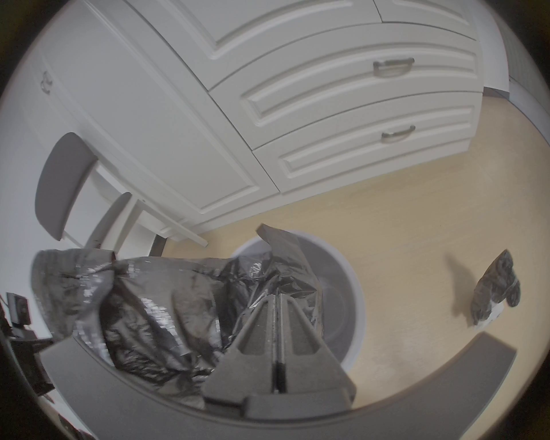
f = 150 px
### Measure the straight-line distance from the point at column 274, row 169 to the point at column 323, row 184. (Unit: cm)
about 17.9 cm

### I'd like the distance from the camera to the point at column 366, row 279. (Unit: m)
about 0.320 m

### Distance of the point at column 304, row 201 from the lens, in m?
about 0.540 m

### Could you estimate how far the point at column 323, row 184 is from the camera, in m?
about 0.481 m

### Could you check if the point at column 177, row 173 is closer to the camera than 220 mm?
no

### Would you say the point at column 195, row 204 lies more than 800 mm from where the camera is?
no

